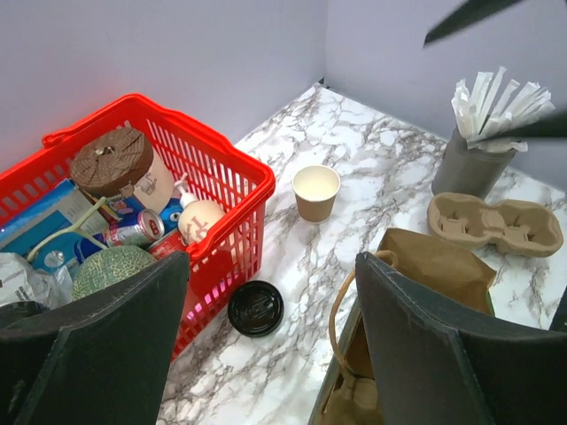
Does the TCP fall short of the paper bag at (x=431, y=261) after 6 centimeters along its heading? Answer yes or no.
Yes.

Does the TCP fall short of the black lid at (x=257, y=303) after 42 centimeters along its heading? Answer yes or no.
No.

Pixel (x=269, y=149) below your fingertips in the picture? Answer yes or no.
No.

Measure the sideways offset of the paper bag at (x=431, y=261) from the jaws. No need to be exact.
6 inches right.

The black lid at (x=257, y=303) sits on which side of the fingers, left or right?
Left.

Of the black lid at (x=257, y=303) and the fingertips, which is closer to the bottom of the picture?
The black lid at (x=257, y=303).

